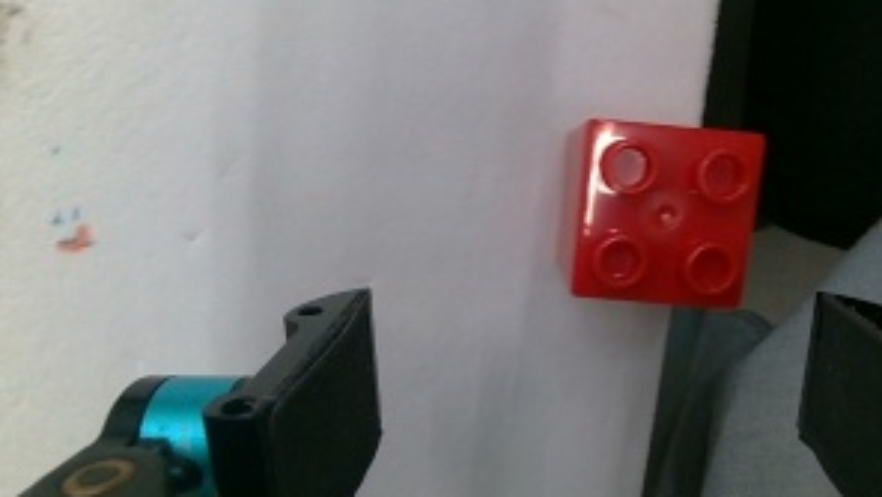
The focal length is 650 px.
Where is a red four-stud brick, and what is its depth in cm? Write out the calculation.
Pixel: (662, 212)
Edges: (658, 301), (676, 126)
Span in the image = √((676 − 658)² + (301 − 126)²) = 176 px
Real span ≈ 3.1 cm
Distance from the camera = focal length × real span ÷ span in the image = 650 × 3.1 ÷ 176 = 11.4 cm
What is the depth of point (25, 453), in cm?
17.1
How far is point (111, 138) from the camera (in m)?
0.155
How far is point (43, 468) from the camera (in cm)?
17.1
